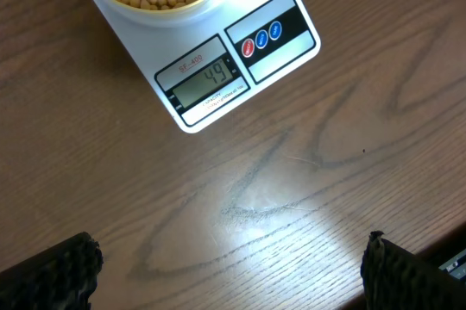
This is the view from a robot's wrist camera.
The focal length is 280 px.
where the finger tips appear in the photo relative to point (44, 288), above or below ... above
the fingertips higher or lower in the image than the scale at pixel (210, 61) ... lower
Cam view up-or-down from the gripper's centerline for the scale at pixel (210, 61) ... up
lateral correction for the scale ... left by 2.1 centimeters
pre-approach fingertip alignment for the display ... left by 2.1 centimeters, then up by 2.4 centimeters
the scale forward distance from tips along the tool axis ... 18.5 centimeters
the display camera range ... 24.9 centimeters
